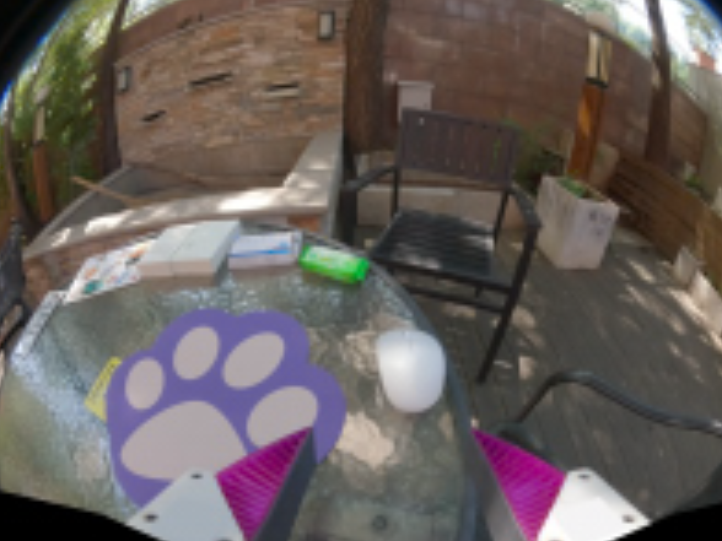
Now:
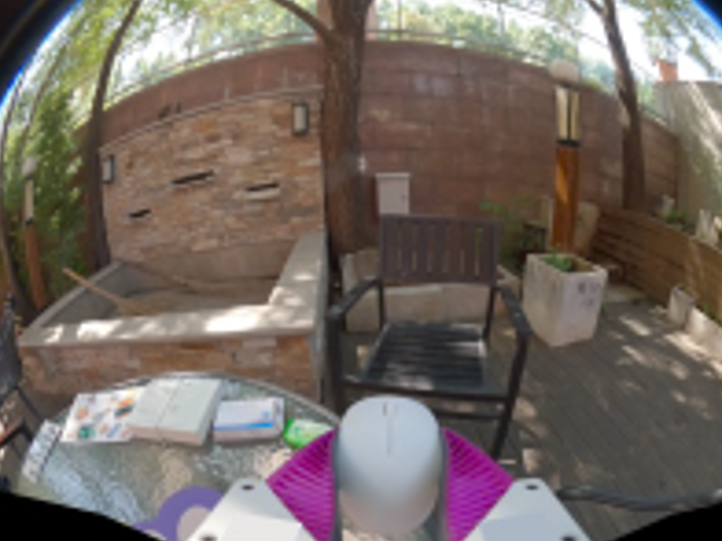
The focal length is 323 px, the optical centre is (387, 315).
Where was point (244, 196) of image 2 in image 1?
[263, 95]
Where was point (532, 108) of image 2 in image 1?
[564, 47]
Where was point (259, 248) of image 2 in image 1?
[274, 144]
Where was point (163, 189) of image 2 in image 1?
[180, 91]
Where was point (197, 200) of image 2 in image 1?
[213, 100]
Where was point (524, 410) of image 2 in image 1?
[524, 318]
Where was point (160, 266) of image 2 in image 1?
[171, 165]
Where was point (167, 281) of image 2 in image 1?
[177, 178]
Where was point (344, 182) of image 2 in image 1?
[366, 84]
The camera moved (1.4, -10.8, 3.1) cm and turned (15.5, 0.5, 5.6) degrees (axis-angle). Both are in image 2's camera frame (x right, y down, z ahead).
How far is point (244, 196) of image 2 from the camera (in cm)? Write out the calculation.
Match in image 1: (263, 95)
Lens distortion: too large to triangulate
Depth ≈ 265.2 cm
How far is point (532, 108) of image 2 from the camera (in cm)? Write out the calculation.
Match in image 1: (564, 47)
Lens distortion: too large to triangulate
Depth ≈ 282.8 cm
